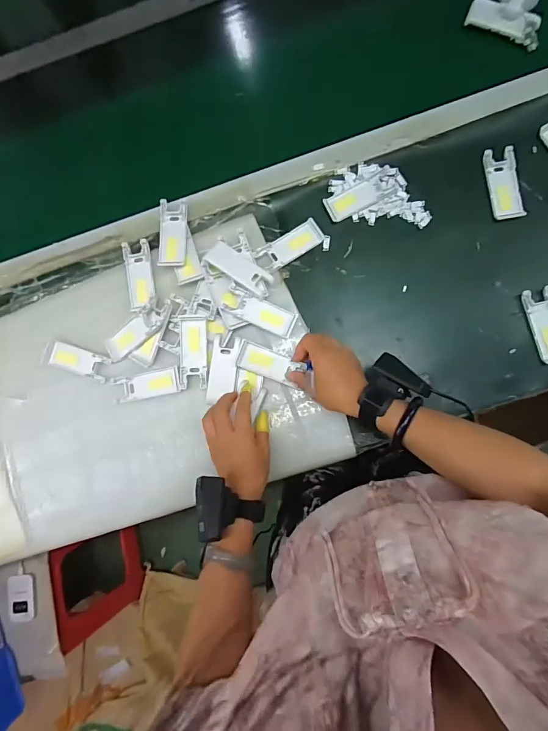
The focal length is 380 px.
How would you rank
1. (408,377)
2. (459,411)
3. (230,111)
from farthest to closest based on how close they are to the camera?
(230,111)
(459,411)
(408,377)

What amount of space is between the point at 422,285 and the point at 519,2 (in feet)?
1.391

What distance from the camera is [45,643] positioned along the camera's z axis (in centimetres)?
81.7

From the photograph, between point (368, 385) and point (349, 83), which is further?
point (349, 83)

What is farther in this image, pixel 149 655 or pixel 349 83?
pixel 149 655

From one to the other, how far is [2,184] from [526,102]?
2.712 ft

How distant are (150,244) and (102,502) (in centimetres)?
38.8

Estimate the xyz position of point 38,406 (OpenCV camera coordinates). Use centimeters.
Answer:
(-35.2, 6.2, 57.3)

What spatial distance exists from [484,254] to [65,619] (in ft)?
3.722

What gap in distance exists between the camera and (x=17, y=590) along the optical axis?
809 mm

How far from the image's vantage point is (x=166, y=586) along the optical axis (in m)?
1.179

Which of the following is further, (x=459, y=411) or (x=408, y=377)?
(x=459, y=411)

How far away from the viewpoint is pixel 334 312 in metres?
0.567

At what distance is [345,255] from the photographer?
573 mm

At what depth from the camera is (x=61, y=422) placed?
1.864 ft

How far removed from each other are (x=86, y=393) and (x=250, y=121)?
2.059 feet

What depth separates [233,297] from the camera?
21.70 inches

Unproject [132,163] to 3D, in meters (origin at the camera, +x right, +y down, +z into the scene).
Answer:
(-0.279, -0.398, 0.756)

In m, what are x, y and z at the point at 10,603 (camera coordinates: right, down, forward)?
(-0.559, 0.503, 0.810)

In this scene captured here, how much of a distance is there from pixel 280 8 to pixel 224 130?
0.719 feet

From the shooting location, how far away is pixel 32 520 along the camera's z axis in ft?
1.828

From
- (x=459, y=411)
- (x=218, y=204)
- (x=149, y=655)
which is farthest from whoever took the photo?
(x=149, y=655)

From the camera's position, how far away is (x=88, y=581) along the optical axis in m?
1.150
